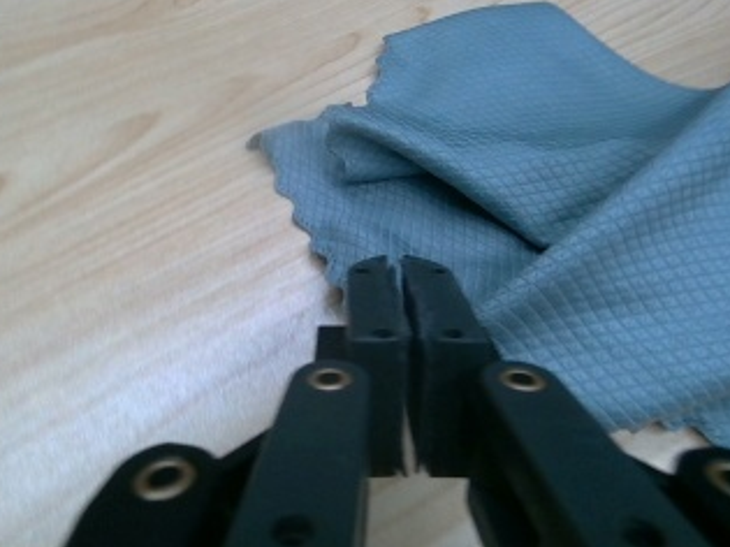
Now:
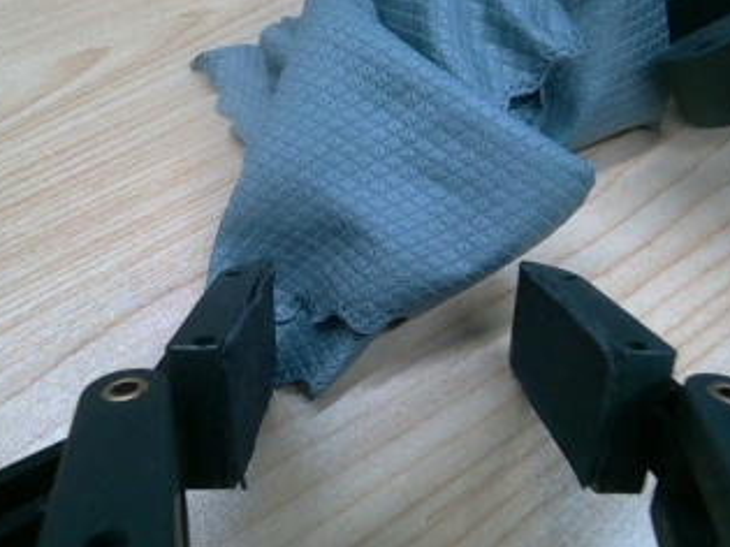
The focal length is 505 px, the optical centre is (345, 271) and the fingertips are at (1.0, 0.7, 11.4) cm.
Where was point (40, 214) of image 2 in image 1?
[107, 291]
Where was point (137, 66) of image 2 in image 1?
[190, 134]
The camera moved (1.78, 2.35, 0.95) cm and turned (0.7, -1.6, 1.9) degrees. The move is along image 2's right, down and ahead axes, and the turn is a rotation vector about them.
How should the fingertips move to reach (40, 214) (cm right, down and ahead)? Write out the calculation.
Same point in image 1: (107, 291)
Lens distortion: small
Corrected for the turn = (107, 291) rotated by (-0.7, 1.6, -1.9) degrees = (125, 304)
Disparity in y = 304 - 214 = 90 px
Pixels from centre = 304 - 271 = 33 px
Depth = (focal length * move down - pixels from centre * move ahead) / disparity = (505 * 2.35 - 33 * 0.95) / 90 = (1186.75 - 31.35) / 90 = 1155.4 / 90 = 12.8 cm
Right of the camera = (x - centre x) * depth / focal length = (40 - 345) * 12.8 / 505 = -7.7 cm
Down from the camera = (y - centre y) * depth / focal length = (214 - 271) * 12.8 / 505 = -1.4 cm
From the fingertips = (right, down, depth) - fingertips = (-7.7, -1.4, 12.8) - (1.0, 0.7, 11.4) = (-8.7, -2.1, 1.4) cm
Between the fingers? no
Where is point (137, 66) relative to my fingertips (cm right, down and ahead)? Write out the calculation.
Same point in image 1: (190, 134)
Lens distortion: small
Corrected for the turn = (190, 134) rotated by (-0.7, 1.6, -1.9) degrees = (201, 147)
Disparity in y = 147 - 66 = 81 px
Pixels from centre = 147 - 271 = -124 px
Depth = (focal length * move down - pixels from centre * move ahead) / disparity = (505 * 2.35 - (-124) * 0.95) / 81 = (1186.75 - (-117.8)) / 81 = 1304.55 / 81 = 16.1 cm
Right of the camera = (x - centre x) * depth / focal length = (137 - 345) * 16.1 / 505 = -6.6 cm
Down from the camera = (y - centre y) * depth / focal length = (66 - 271) * 16.1 / 505 = -6.5 cm
From the fingertips = (right, down, depth) - fingertips = (-6.6, -6.5, 16.1) - (1.0, 0.7, 11.4) = (-7.6, -7.2, 4.7) cm
Between the fingers? no
